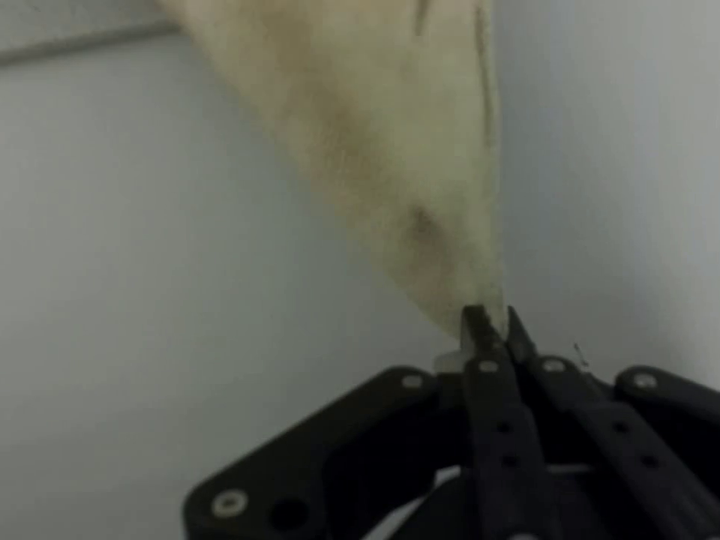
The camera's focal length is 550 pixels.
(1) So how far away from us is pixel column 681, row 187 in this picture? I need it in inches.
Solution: 13.1 inches
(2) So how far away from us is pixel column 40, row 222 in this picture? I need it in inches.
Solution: 12.7 inches
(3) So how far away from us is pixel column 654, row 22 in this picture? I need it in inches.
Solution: 13.6 inches
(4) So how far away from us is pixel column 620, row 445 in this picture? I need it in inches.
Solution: 3.6 inches
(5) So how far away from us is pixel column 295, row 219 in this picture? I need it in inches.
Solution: 12.8 inches
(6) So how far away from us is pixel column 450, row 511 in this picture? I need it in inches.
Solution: 3.4 inches
